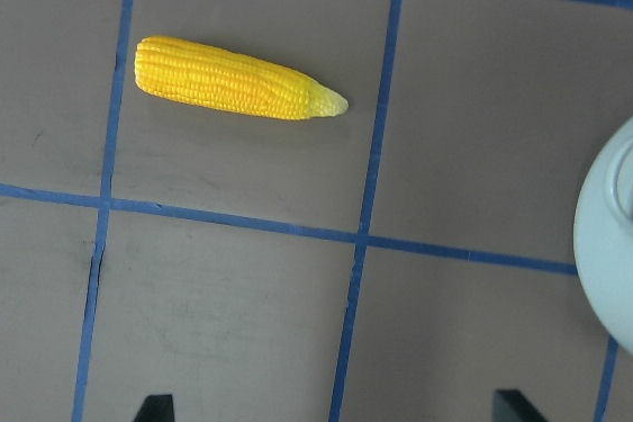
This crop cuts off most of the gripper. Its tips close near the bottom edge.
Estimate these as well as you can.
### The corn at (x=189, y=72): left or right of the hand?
My answer: left.

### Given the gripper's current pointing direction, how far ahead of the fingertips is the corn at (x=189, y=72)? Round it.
29cm from the fingertips.

